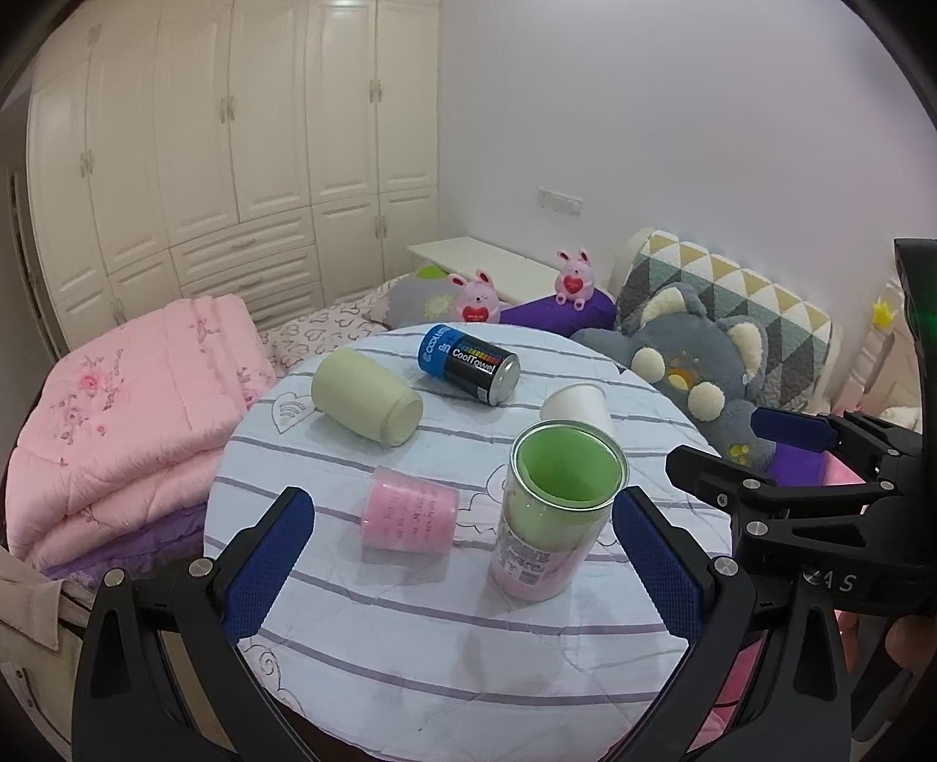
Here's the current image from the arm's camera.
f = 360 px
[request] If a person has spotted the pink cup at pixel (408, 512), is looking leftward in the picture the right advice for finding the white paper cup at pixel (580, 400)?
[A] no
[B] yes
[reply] A
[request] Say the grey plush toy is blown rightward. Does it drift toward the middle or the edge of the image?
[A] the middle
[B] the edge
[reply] B
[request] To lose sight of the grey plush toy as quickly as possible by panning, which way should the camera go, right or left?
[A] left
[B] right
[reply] A
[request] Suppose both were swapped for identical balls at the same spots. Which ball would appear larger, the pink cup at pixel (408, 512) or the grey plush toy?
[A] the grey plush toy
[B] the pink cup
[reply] B
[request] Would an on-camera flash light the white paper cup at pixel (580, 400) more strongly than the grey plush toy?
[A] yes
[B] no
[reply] A
